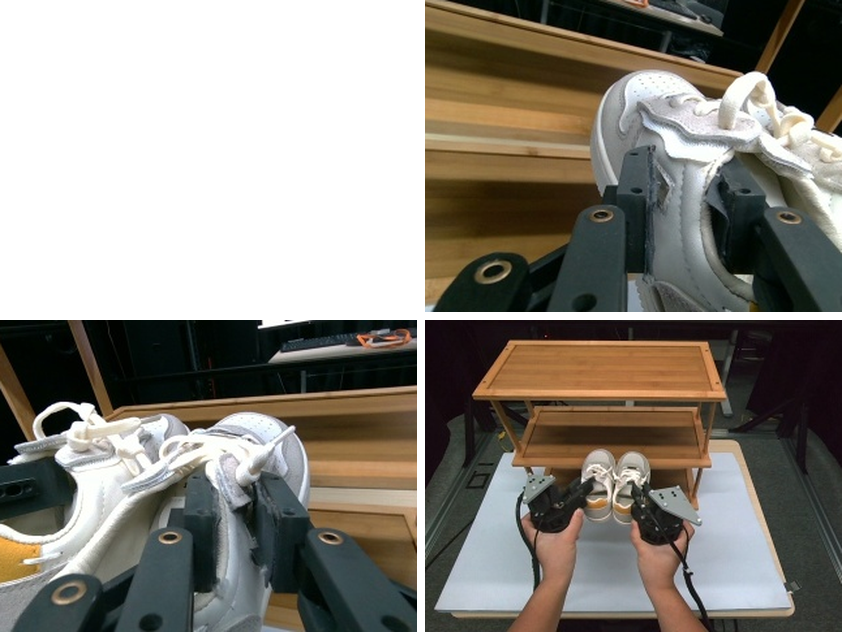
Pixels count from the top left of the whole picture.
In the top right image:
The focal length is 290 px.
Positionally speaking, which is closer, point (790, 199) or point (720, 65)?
point (790, 199)

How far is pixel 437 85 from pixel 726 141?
0.620 feet

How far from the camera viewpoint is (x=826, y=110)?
0.312 m

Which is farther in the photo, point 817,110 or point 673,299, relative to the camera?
point 817,110

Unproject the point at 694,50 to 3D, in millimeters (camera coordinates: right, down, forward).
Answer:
(467, -815, 2215)

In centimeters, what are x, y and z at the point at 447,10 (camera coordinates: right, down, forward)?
(-18.6, -14.6, 30.5)

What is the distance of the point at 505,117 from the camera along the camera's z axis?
0.590 ft

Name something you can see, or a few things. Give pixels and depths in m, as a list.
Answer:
- wooden shoe rack (470, 83): 0.208 m
- white sneaker (685, 238): 0.084 m

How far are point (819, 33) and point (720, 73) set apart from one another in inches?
46.27

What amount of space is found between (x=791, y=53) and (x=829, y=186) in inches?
60.92

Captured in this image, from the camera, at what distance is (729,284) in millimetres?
78

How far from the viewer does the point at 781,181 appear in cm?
10.7

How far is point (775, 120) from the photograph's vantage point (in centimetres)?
13.1

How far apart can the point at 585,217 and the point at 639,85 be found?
106 mm

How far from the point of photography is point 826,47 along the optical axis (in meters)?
1.230

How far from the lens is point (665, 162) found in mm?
97

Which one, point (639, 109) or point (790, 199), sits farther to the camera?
point (639, 109)

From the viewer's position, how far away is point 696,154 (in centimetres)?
9.3
